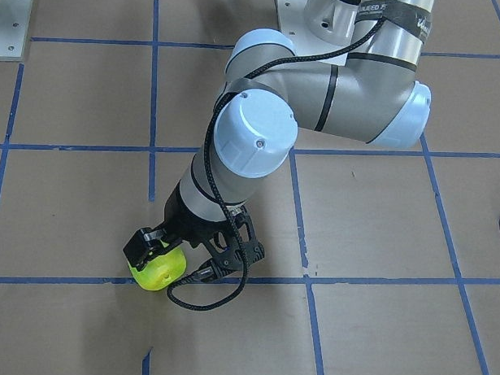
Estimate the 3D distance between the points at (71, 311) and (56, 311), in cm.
2.2
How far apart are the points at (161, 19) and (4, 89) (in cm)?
33.4
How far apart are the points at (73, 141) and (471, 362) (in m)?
0.71
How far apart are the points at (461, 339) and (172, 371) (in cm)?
42.5
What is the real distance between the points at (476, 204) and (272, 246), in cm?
35.8
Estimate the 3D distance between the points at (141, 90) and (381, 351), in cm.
59.3
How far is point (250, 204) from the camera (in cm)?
92.9
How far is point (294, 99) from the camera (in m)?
0.60
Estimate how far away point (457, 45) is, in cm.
112.4
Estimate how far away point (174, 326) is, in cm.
82.1
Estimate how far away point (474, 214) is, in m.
0.94
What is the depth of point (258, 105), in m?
0.53
